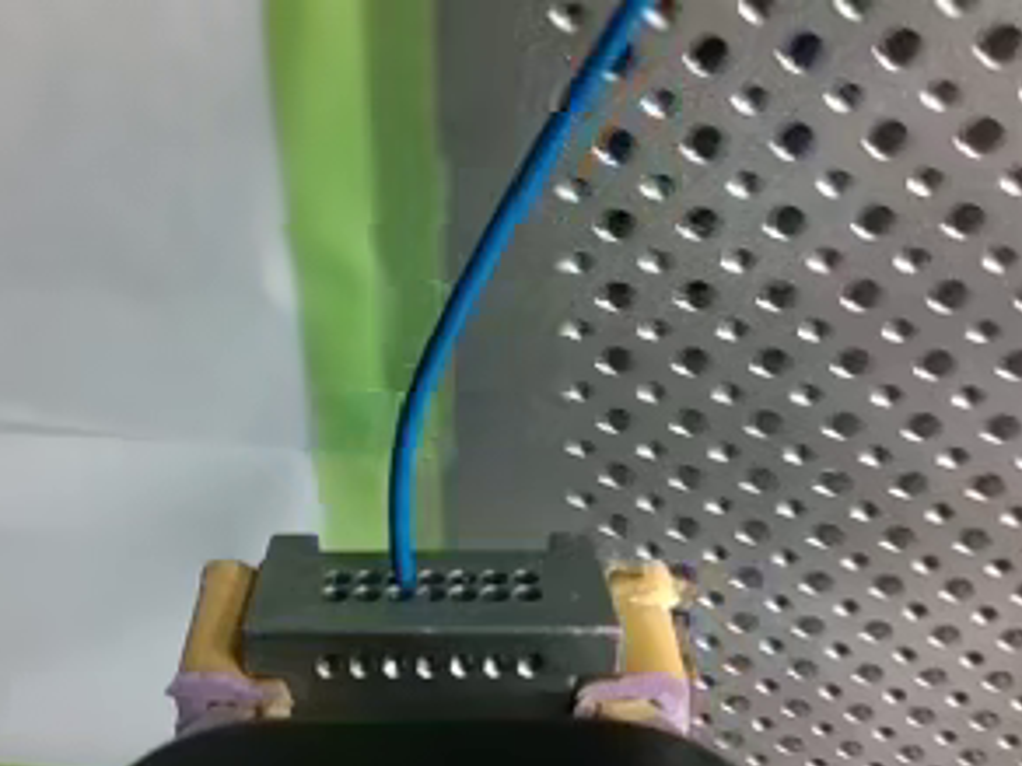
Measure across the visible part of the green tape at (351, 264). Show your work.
True size ≈ 4.1 cm
Edges: (300, 279), (443, 272)
Size in pixels = sqrt((443 - 300)^2 + (279 - 272)^2) = 143 px
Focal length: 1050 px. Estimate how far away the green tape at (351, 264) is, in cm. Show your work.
Distance from the camera = focal length * true size / size in pixels = 1050 * 4.1 / 143 = 30.1 cm
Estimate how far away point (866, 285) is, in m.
0.27
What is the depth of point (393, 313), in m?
0.30
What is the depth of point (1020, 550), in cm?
31.1
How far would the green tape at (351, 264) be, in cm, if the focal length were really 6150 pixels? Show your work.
Distance from the camera = focal length * true size / size in pixels = 6150 * 4.1 / 143 = 176.3 cm
